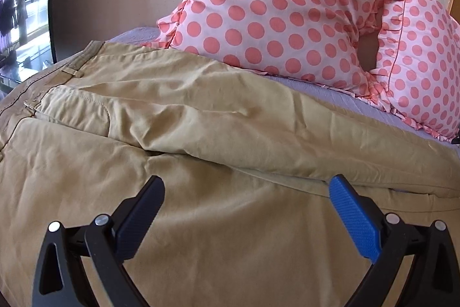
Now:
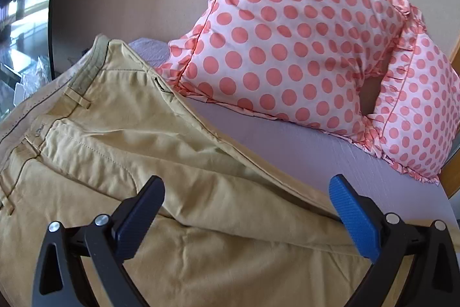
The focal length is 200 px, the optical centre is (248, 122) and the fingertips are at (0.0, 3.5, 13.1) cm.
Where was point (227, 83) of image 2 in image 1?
[210, 42]
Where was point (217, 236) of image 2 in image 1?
[185, 167]
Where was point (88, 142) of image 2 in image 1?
[76, 92]
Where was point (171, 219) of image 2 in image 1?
[138, 146]
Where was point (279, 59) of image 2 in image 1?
[259, 14]
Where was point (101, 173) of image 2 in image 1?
[81, 113]
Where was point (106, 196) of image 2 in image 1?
[82, 131]
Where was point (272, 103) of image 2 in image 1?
[258, 56]
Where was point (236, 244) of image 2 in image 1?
[207, 179]
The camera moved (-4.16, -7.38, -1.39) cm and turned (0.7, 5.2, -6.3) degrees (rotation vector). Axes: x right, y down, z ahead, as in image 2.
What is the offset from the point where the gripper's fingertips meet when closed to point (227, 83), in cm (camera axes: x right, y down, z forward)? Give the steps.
Same point in image 1: (210, 42)
Lens distortion: too large to triangulate
Depth ≈ 32.1 cm
Right of the camera = (x - centre x) × depth / focal length = (227 - 248) × 32.1 / 200 = -3.4 cm
Down from the camera = (y - centre y) × depth / focal length = (83 - 122) × 32.1 / 200 = -6.3 cm
Offset = (right, down, depth) - fingertips = (-3.4, -6.3, 32.1) - (0.0, 3.5, 13.1) = (-3.4, -9.8, 19.0) cm
Would the fingertips close on that exact spot? no
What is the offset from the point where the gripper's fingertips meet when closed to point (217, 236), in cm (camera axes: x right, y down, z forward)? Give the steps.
Same point in image 1: (185, 167)
Lens distortion: too large to triangulate
Depth ≈ 16.2 cm
Right of the camera ≈ -2.8 cm
Down from the camera ≈ 10.7 cm
Offset = (right, down, depth) - fingertips = (-2.8, 10.7, 16.2) - (0.0, 3.5, 13.1) = (-2.8, 7.2, 3.1) cm
Would the fingertips close on that exact spot? no
